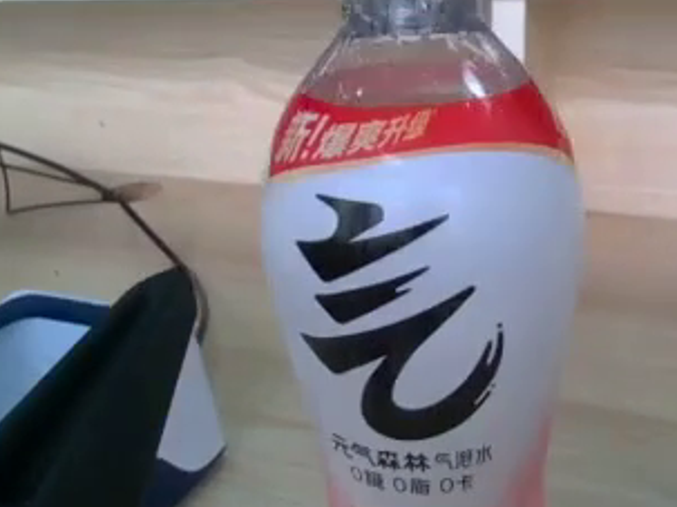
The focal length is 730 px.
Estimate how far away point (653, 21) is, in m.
0.432
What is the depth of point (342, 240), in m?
0.119
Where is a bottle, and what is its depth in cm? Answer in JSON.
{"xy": [423, 215], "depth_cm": 11.6}
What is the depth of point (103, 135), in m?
0.644
